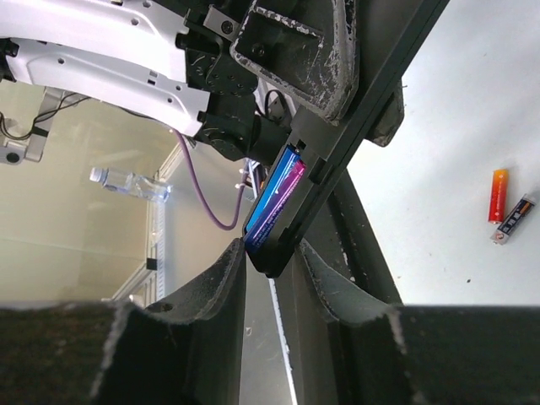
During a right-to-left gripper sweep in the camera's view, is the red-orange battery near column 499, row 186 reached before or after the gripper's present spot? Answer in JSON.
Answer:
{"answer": "before"}
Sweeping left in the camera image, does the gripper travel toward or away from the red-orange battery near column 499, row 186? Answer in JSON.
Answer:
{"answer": "away from"}
